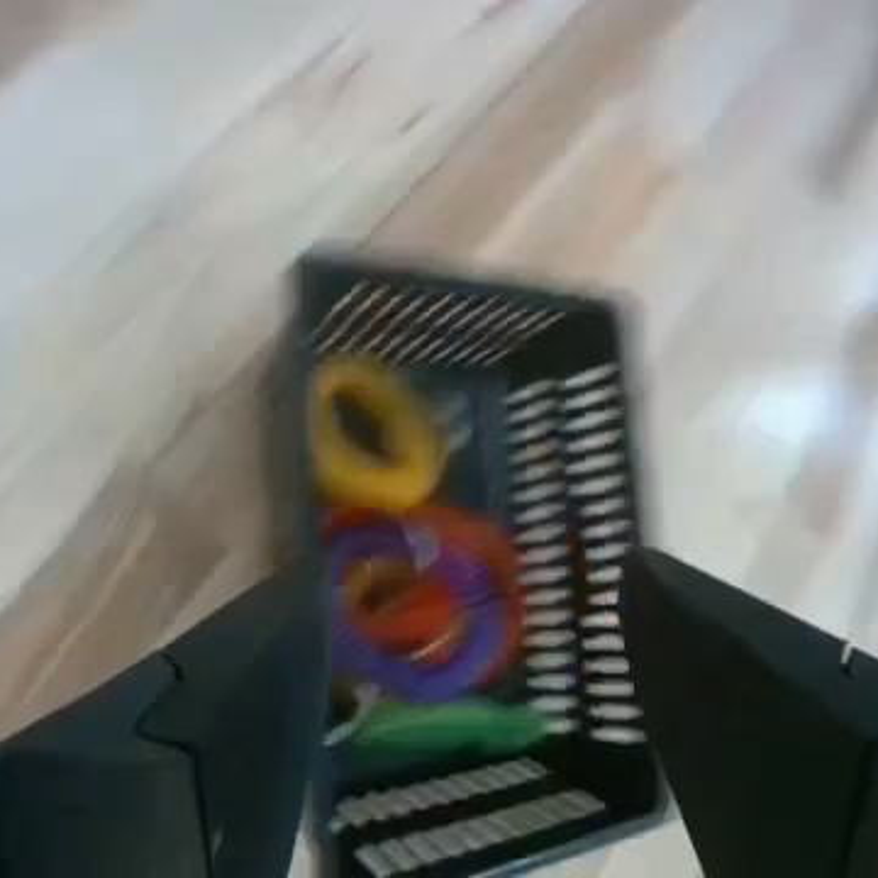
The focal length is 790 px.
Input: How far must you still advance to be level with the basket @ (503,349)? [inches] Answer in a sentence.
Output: The fingertips would come level with the basket @ (503,349) after a forward move of 6.2in.
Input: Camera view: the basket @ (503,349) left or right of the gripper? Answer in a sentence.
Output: The basket @ (503,349) lies to the gripper's right.
